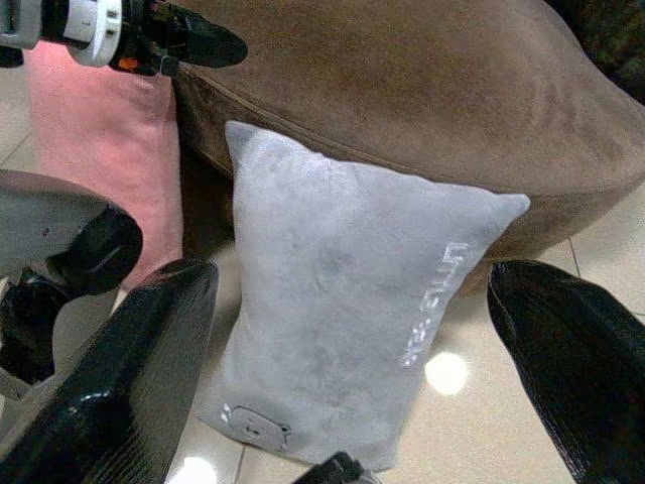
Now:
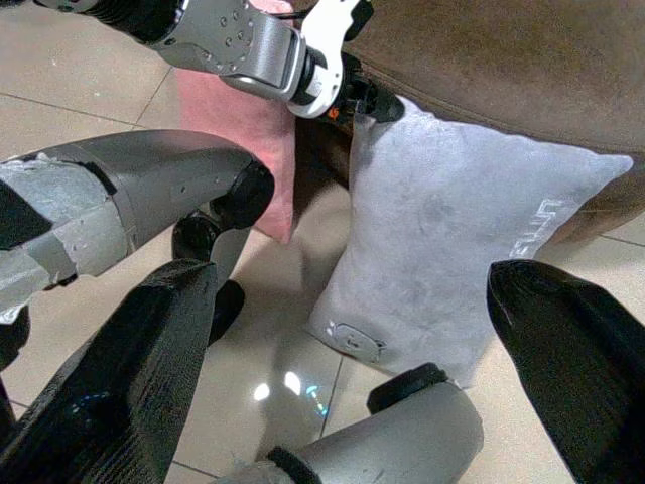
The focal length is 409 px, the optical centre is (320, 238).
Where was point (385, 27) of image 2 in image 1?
[269, 64]
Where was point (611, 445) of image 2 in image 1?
on the gripper
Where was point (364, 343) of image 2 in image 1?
[266, 429]
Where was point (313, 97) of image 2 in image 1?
moved
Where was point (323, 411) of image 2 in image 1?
out of view
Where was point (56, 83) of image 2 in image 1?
out of view
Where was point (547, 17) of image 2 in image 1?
[432, 62]
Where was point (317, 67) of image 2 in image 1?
moved
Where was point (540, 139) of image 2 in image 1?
[438, 180]
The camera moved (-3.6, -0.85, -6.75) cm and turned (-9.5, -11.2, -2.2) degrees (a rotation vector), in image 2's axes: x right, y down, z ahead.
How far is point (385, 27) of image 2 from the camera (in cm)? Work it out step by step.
In image 1: (269, 64)
Lens distortion: small
Without the rotation = (269, 64) rotated by (9.5, 11.2, 2.2) degrees = (357, -23)
Parallax in y = -23 - 27 = -50 px
Pixels from centre = -23 - 238 = -261 px
Depth = (focal length * move down - pixels from centre * move ahead) / parallax = (409 * (-0.85) - (-261) * (-6.75)) / (-50) = (-347.65 - 1761.75) / (-50) = -2109.4 / (-50) = 42.2 cm
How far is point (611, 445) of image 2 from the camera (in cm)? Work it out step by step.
In image 1: it moves with the camera, so can't triangulate
Depth by eye ~ 6.5 cm
